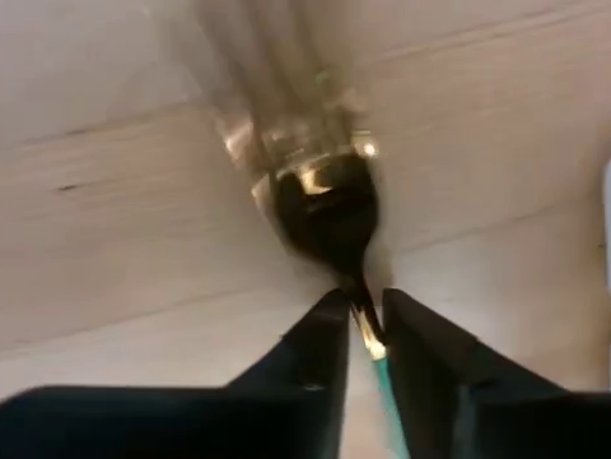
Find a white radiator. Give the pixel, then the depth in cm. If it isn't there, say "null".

null

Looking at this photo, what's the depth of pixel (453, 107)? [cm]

8.4 cm.

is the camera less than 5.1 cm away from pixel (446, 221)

No.

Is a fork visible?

Yes.

